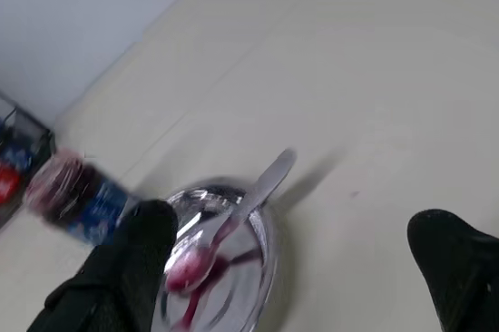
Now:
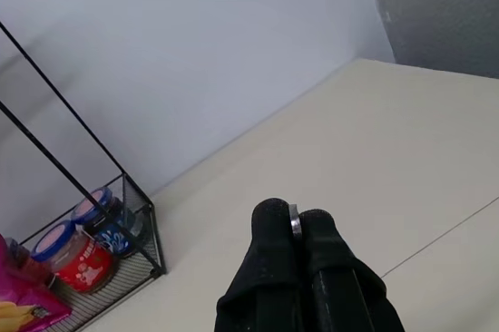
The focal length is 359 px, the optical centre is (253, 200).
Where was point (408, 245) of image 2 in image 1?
[192, 100]
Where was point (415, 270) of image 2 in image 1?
[191, 113]
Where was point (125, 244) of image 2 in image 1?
[29, 161]
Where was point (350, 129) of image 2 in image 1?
[184, 32]
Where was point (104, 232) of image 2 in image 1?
[7, 154]
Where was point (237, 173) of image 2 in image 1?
[110, 88]
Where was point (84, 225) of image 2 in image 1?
out of view
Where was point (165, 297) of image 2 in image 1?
hidden
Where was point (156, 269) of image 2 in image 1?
hidden
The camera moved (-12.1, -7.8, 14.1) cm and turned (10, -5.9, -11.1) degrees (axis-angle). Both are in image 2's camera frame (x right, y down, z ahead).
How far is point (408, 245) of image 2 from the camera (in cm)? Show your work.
Match in image 1: (192, 100)
Lens distortion: small
Corrected for the turn = (192, 100) rotated by (-10, 5.9, 11.1) degrees = (244, 159)
Parallax in x = 244 - 408 = -164 px
Pixels from centre = 244 - 253 = -9 px
Depth = (focal length * move right - pixels from centre * move ahead) / parallax = (359 * (-12.1) - (-9) * 14.1) / (-164) = (-4343.9 - (-126.9)) / (-164) = -4217 / (-164) = 25.7 cm
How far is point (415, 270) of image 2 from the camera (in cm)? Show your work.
Match in image 1: (191, 113)
Lens distortion: small
Corrected for the turn = (191, 113) rotated by (-10, 5.9, 11.1) degrees = (241, 171)
Parallax in x = 241 - 415 = -174 px
Pixels from centre = 241 - 253 = -12 px
Depth = (focal length * move right - pixels from centre * move ahead) / parallax = (359 * (-12.1) - (-12) * 14.1) / (-174) = (-4343.9 - (-169.2)) / (-174) = -4174.7 / (-174) = 24.0 cm
